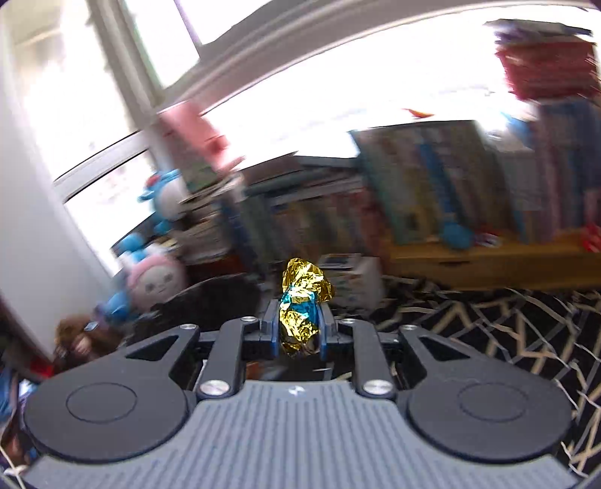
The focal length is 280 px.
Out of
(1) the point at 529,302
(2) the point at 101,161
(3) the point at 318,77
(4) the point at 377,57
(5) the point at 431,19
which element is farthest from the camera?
(2) the point at 101,161

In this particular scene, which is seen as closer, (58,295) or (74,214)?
(58,295)

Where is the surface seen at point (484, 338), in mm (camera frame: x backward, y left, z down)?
(-358, -304, 160)

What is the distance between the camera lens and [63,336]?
1.754 feet

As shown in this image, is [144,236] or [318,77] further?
[144,236]

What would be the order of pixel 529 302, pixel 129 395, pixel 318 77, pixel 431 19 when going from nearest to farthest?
pixel 129 395, pixel 529 302, pixel 431 19, pixel 318 77

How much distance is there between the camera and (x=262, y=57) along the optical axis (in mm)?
549

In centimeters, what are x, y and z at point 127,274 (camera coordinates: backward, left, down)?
(-67.8, 47.1, 9.6)

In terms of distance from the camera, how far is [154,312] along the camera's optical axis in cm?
38.6

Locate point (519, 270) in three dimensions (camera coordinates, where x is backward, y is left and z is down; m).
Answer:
(-0.374, -0.389, 0.053)

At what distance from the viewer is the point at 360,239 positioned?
0.537m

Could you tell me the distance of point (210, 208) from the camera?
0.661 m

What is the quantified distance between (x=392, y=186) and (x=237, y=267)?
1.373 feet

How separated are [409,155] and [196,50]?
0.605m

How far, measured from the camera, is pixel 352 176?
0.484 metres

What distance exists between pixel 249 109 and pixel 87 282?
0.723m

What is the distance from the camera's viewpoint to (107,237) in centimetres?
77.8

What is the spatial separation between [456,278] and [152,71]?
109.3 centimetres

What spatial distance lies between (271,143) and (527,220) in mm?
704

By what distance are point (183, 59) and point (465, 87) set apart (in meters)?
0.816

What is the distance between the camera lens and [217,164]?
0.649 m

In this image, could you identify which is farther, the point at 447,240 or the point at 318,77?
the point at 318,77

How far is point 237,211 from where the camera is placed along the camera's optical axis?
2.042 ft
